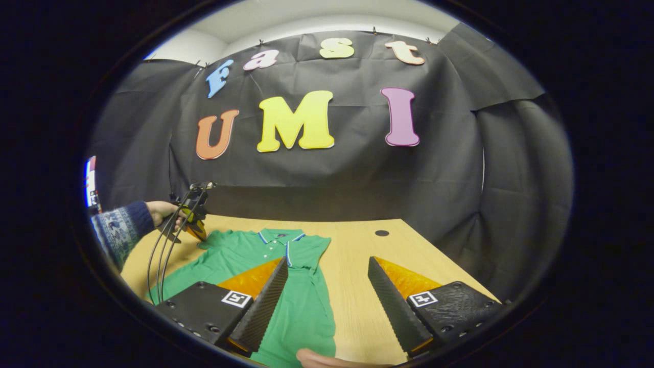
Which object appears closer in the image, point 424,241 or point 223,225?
point 424,241

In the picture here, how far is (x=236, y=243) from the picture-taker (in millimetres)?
467

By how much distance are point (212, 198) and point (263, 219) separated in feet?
1.096

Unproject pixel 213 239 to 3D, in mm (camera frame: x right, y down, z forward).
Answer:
(-416, 212, 462)

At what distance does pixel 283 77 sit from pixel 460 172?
1.037m

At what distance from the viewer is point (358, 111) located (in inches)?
25.00

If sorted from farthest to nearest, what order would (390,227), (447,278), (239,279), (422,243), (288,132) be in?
(288,132), (390,227), (422,243), (447,278), (239,279)

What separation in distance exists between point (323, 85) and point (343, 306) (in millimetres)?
927

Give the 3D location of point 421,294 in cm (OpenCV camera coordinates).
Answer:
(5.4, 7.0, 6.4)

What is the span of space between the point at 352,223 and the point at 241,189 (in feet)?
1.767

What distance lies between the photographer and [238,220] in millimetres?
687

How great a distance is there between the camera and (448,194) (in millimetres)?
598

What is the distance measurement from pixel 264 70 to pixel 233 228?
3.195 ft

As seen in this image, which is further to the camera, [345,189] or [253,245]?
[345,189]

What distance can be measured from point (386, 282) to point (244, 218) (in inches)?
30.41

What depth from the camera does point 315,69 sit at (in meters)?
0.658

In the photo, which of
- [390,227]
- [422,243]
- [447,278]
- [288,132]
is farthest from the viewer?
[288,132]

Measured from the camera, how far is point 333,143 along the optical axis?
2.151 ft

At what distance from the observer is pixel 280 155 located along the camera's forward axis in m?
0.684

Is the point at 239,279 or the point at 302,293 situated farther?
the point at 302,293

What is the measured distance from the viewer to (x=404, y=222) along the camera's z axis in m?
0.615

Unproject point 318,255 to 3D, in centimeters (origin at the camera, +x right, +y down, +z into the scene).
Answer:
(-2.6, 20.7, 41.2)

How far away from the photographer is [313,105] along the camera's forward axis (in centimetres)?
65.7
